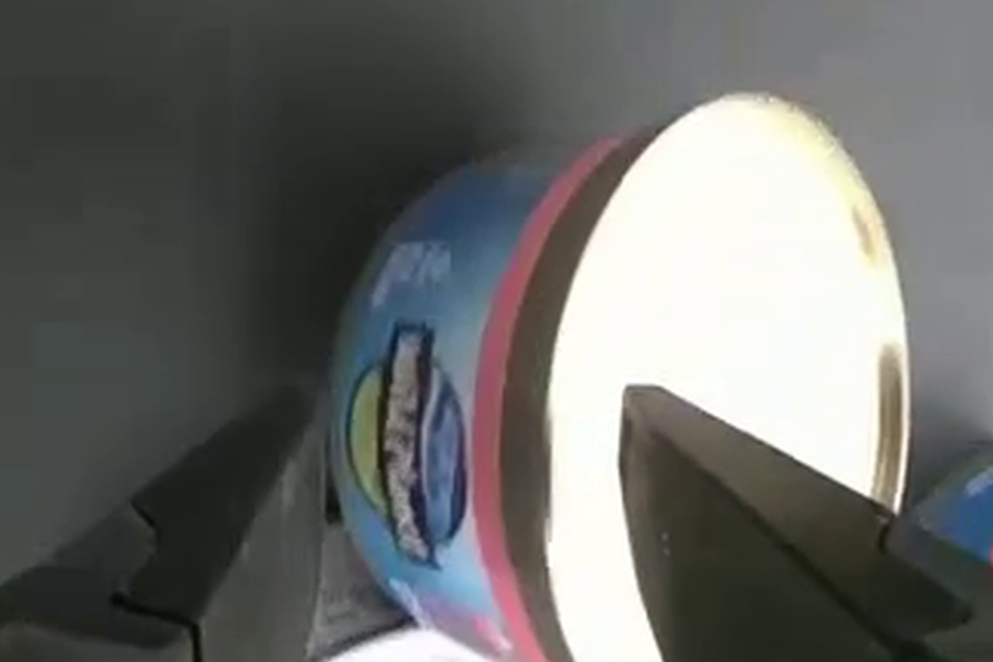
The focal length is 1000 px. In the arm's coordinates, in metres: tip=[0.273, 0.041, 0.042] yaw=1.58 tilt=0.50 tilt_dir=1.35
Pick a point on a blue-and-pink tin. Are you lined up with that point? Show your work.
Blue-and-pink tin: pixel (476, 390)
Spot straight below the gripper: (424, 348)
Gap right in the image ≈ 0.004 m
Gap up in the image ≈ -0.003 m
Image right, in the arm's axes = (cos(yaw), sin(yaw)) = (cos(1.58), sin(1.58)) = (-0.009, 1.000)
Image up, in the arm's axes = (-sin(yaw), cos(yaw)) = (-1.000, -0.009)
Move = gap right · image right + gap up · image up = 0.004 · (-0.009, 1.000) + (-0.003) · (-1.000, -0.009) = (0.003, 0.004) m
New position = tip + move = (0.273, 0.041) + (0.003, 0.004) = (0.276, 0.045) m
Length of the move = √(0.003² + 0.004²) = 0.005 m
Lined up (within 0.02 m)? 0.005 < 0.02, so yes
